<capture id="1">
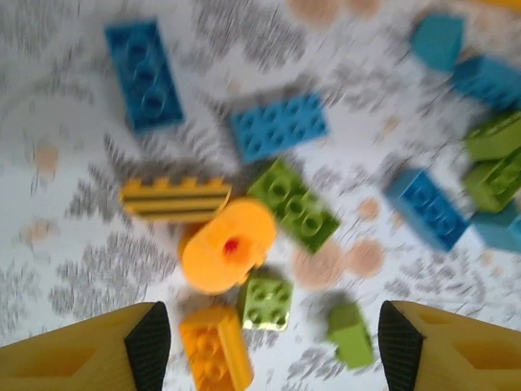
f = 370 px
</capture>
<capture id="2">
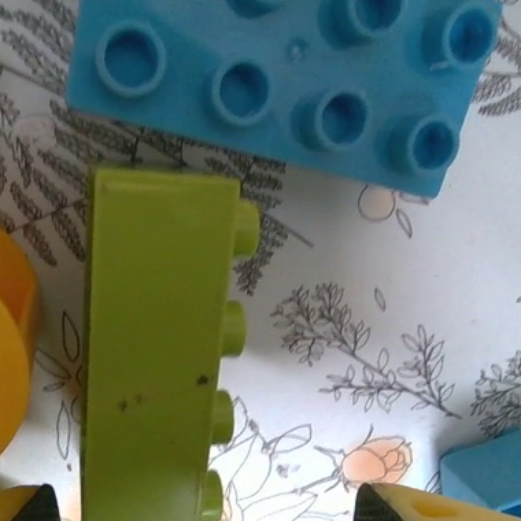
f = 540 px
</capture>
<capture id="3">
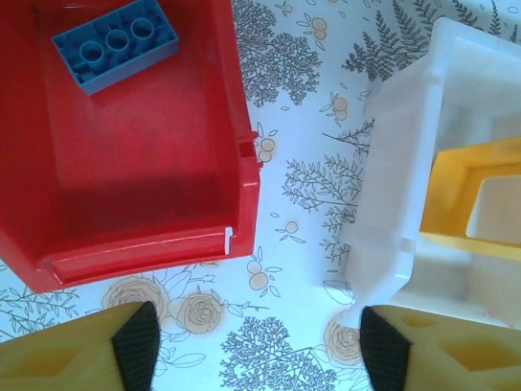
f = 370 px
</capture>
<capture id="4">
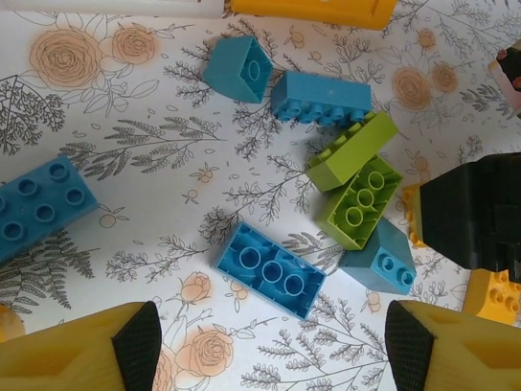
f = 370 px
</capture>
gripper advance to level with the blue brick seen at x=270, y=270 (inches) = 4.4
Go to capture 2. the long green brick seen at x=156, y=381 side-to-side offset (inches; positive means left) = 0.3
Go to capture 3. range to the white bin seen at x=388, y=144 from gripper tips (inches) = 6.5
